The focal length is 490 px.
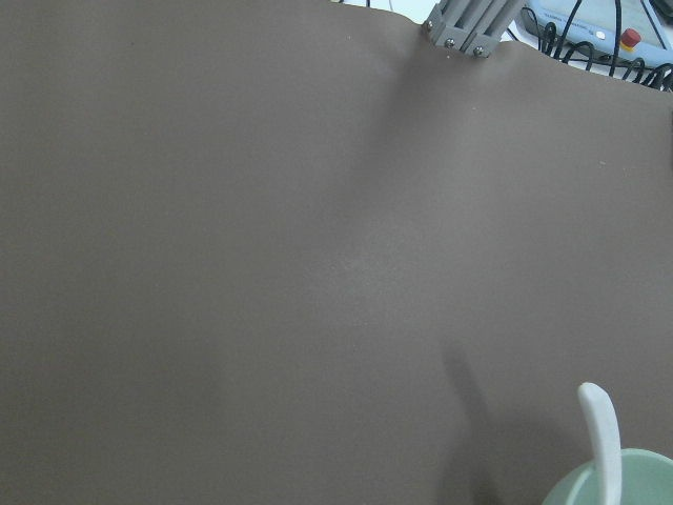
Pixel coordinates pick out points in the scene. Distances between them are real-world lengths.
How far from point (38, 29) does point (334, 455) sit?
0.332m

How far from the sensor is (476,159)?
0.413 m

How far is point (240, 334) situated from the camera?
0.911ft

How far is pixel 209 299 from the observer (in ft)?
0.922

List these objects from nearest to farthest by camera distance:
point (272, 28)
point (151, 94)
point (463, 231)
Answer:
point (151, 94), point (463, 231), point (272, 28)

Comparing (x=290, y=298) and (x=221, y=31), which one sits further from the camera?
(x=221, y=31)

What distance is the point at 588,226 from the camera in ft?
1.387

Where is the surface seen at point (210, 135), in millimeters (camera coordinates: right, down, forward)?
(-86, -82, 333)

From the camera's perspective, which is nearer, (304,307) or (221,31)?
(304,307)

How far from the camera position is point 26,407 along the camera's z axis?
0.747ft

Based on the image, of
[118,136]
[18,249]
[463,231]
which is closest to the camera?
[18,249]

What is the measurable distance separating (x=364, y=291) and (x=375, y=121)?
0.499 feet

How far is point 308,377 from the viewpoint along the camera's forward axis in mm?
280

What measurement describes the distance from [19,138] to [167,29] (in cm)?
13.9

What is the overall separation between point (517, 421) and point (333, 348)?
129 mm

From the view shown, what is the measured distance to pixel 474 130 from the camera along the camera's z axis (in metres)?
0.430

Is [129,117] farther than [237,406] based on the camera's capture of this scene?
Yes

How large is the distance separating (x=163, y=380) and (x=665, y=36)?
3.300 ft

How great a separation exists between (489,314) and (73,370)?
259 mm

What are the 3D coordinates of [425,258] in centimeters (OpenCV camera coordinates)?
(6.3, 0.2, 34.7)

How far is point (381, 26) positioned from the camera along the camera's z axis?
452 millimetres

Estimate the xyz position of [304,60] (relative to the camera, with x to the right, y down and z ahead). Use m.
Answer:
(-0.026, -0.158, 0.397)

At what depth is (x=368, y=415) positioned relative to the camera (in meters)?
0.281
